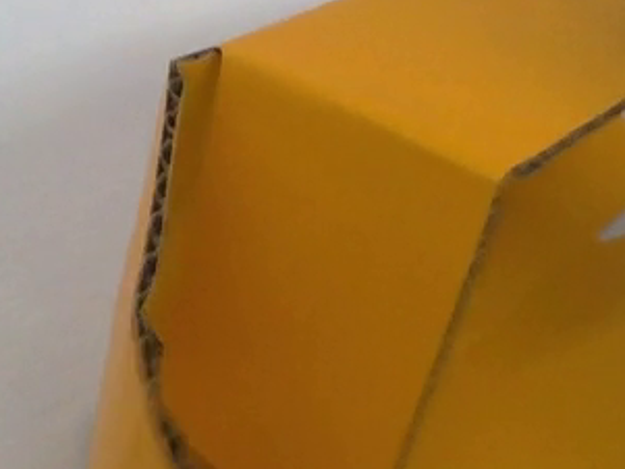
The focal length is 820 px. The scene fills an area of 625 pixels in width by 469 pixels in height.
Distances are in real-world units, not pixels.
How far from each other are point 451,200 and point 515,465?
0.118m

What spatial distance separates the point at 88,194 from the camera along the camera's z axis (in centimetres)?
20.1

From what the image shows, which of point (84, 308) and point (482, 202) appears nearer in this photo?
point (482, 202)

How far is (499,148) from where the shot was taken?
0.298ft

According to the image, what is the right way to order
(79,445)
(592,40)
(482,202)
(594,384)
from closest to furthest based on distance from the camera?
(482,202), (592,40), (79,445), (594,384)

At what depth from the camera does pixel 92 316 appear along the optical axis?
18.1cm

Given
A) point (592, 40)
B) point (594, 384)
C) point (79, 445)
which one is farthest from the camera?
point (594, 384)

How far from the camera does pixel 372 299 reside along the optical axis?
0.098 m

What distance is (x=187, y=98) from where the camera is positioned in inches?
3.89

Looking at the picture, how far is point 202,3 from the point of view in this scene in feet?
0.836

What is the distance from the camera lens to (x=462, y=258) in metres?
0.091

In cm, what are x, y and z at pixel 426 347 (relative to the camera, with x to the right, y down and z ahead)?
(1.3, 1.3, 9.6)

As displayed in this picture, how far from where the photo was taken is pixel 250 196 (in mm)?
102

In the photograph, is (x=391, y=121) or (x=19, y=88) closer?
(x=391, y=121)

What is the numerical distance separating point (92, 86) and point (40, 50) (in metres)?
0.018

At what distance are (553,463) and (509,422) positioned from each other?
1.3 centimetres

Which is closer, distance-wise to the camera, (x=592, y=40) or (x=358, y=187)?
(x=358, y=187)

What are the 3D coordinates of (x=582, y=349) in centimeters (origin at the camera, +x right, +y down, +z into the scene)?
(7.1, 3.1, 21.8)

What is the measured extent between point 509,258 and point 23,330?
13.1 centimetres

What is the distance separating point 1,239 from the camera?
0.611 feet

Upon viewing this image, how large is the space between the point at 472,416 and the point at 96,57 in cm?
14.0

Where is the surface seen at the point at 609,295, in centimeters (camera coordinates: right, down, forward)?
(8.2, 1.7, 23.3)

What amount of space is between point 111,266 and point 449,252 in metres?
0.118
